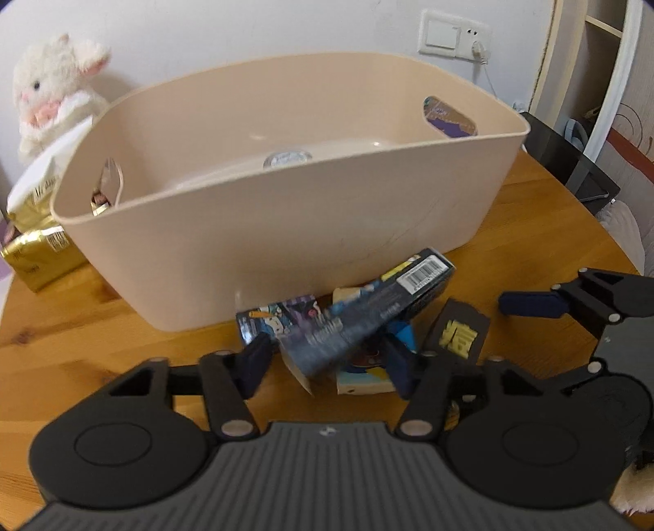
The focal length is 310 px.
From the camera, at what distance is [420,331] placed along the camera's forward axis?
0.197m

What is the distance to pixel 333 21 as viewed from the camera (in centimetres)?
36.2

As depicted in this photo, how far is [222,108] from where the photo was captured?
0.253 meters

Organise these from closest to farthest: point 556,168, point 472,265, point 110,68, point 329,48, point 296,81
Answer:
point 472,265 < point 296,81 < point 110,68 < point 329,48 < point 556,168

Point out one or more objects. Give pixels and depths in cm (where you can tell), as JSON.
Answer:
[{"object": "beige plastic bin", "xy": [286, 213], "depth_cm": 12.5}, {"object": "long dark box", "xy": [368, 311], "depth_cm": 15.1}, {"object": "metal-lidded jar", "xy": [287, 158]}, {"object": "pale blue box", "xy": [364, 372], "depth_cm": 15.9}, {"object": "gold character", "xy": [462, 335], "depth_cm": 16.0}, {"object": "white plush lamb", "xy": [49, 94]}]

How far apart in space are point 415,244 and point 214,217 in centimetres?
12.7

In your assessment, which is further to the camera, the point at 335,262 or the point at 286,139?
the point at 286,139

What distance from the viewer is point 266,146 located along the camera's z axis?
304 millimetres

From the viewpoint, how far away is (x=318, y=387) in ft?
0.565

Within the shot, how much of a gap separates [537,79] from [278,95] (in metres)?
0.729

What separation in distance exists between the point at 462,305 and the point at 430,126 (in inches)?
7.64

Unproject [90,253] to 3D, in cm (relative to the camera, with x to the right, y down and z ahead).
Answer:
(-11.0, -0.6, 10.9)

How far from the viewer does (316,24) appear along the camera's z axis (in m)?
0.360

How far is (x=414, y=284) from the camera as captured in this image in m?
0.167

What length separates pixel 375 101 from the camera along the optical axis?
0.983 feet

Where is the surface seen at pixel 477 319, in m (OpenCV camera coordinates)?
(0.090, 0.033, 0.167)

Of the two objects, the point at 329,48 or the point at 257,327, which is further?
the point at 329,48

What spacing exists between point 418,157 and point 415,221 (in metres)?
0.051
